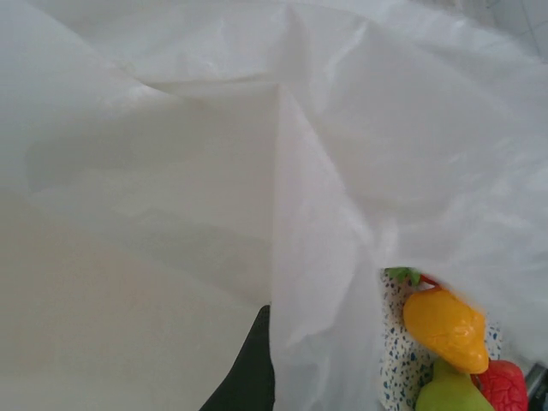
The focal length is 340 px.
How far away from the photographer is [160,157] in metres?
0.233

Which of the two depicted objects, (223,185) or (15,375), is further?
(223,185)

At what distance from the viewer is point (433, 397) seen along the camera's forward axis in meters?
0.291

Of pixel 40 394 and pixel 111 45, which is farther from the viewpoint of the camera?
pixel 111 45

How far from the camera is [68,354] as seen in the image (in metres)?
0.188

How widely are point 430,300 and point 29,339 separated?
293 millimetres

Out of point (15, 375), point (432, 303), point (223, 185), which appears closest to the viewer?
point (15, 375)

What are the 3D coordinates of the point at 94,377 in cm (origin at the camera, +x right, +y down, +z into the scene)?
(-10.3, 9.8, 19.2)

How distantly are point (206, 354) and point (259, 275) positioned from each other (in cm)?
6.6

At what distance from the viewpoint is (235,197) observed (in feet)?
0.848

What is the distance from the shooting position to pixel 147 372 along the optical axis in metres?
0.207

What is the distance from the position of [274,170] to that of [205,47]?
108 mm

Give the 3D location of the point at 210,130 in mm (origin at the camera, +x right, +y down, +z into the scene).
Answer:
(-48, -58, 254)

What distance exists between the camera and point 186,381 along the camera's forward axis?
218 mm

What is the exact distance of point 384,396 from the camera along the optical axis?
0.976 feet

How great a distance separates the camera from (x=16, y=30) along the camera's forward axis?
0.652 ft

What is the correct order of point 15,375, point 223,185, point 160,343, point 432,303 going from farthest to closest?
1. point 432,303
2. point 223,185
3. point 160,343
4. point 15,375

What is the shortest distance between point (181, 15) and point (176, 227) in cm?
16.0

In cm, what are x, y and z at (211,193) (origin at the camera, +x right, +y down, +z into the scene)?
(-4.5, -1.0, 25.0)

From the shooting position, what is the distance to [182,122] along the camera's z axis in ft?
0.798

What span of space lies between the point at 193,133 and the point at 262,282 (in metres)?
0.123

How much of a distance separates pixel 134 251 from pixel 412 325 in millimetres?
247

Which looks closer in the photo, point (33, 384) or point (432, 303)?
point (33, 384)
